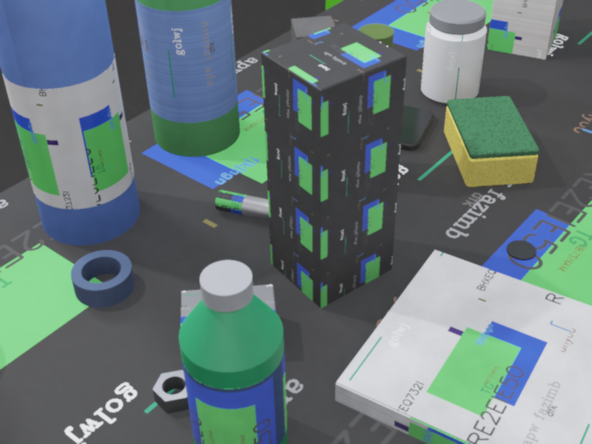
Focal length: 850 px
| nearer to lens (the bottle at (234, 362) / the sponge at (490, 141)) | The bottle. |
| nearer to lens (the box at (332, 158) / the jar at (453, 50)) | The box. |
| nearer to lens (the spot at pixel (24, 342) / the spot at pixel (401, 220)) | The spot at pixel (24, 342). |
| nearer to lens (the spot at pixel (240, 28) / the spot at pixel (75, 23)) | The spot at pixel (75, 23). |
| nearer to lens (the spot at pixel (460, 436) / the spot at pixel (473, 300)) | The spot at pixel (460, 436). |
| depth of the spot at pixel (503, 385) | 58.2 centimetres. |
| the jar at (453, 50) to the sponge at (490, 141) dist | 12.9 centimetres. |
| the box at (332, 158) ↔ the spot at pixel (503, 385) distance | 19.6 centimetres. |
